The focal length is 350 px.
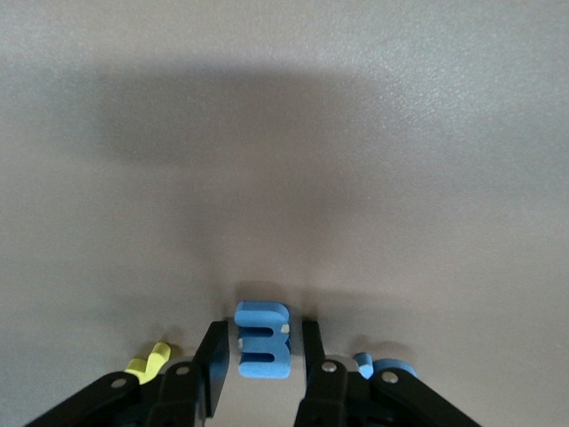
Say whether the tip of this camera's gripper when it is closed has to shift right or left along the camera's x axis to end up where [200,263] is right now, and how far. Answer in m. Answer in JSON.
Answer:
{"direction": "left", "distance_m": 0.026}

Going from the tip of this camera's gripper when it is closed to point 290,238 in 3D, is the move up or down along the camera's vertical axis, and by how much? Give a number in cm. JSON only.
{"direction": "up", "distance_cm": 5.0}

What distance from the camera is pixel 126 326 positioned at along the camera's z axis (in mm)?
161

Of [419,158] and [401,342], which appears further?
[401,342]

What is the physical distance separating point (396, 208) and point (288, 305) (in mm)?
62

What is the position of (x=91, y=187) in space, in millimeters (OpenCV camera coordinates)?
(-80, -11, 140)

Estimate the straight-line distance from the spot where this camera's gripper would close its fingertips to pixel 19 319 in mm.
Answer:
118

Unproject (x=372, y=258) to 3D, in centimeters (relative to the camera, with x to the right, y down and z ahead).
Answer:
(3.5, 1.8, 14.2)

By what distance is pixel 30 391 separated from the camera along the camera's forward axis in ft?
0.586

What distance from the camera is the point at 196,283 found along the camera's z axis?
0.497ft

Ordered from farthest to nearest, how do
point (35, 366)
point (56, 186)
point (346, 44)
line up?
point (35, 366)
point (56, 186)
point (346, 44)

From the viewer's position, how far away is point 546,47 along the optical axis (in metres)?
0.114

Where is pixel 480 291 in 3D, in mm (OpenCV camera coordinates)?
(82, 32, 144)

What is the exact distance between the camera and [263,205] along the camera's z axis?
13.8 cm

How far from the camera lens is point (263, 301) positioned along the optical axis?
152 millimetres

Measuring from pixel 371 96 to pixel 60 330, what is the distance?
0.175m

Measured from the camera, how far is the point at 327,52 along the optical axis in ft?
0.389

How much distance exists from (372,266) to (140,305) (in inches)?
4.15

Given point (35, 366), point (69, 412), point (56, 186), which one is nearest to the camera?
point (69, 412)

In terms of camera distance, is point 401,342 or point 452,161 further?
point 401,342

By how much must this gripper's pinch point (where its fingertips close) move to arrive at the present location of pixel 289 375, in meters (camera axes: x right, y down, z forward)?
(0.012, 0.018, 0.001)

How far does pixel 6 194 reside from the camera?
144 mm

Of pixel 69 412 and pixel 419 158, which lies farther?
pixel 419 158

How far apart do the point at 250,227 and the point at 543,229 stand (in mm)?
116

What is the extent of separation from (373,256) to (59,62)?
141 mm

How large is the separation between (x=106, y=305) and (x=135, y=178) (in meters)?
0.065

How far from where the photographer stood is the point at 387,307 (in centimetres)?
14.9
